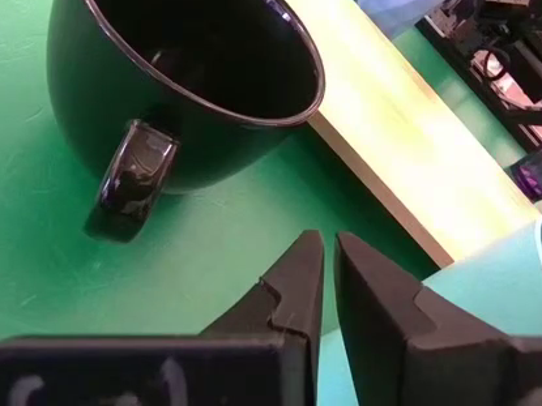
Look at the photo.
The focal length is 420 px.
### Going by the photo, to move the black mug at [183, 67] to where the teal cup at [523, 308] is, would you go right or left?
Right

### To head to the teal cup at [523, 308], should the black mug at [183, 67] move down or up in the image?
Down

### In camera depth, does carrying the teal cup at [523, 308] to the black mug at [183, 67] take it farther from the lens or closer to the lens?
Farther

